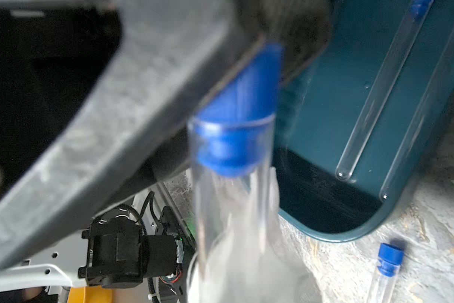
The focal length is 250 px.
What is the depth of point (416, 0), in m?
0.20
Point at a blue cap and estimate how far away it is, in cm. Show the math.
Location: (391, 255)
Endpoints: (384, 275), (393, 246)
Apparent size = √((393 - 384)² + (275 - 246)²) = 30 px
True size ≈ 2.2 cm
Distance from the camera = focal length × true size / apparent size = 250 × 2.2 / 30 = 18.3 cm
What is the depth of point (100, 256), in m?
0.34
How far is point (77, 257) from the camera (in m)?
0.33
